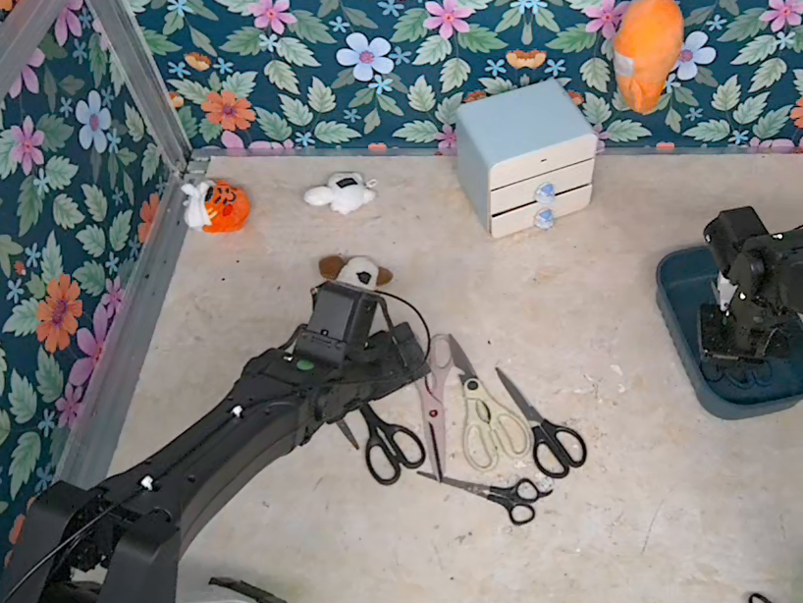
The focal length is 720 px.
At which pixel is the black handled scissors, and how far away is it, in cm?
(558, 450), 90.2 cm
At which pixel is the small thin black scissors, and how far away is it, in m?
(519, 498), 0.861 m
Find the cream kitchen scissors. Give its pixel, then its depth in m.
(490, 425), 0.916 m
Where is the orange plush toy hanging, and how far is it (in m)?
(651, 40), 0.983 m
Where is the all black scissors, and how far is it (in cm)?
(390, 447), 90.2 cm
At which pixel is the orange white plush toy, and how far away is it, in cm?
(215, 206), 108.4 cm
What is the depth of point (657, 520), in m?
0.850
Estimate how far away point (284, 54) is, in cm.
112.2
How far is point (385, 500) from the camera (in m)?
0.869
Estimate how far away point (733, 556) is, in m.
0.826
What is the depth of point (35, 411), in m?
0.902
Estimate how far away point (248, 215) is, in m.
1.124
